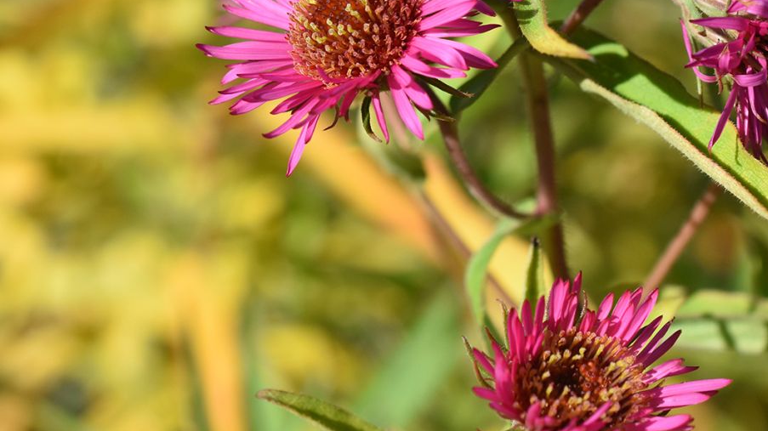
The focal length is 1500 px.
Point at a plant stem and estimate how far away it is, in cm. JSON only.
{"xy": [544, 161], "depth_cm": 19.3}
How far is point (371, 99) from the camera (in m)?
0.17
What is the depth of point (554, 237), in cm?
19.6
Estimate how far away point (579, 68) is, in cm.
17.7
